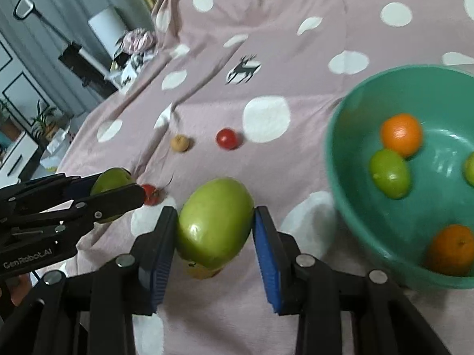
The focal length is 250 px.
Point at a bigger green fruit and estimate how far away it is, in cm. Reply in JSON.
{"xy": [214, 223], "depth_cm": 10.2}
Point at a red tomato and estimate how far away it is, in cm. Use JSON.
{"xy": [226, 137], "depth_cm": 32.2}
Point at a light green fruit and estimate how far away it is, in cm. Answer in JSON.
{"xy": [388, 168], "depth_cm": 17.6}
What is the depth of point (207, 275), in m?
0.207
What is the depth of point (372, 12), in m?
0.381
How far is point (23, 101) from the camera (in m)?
1.885
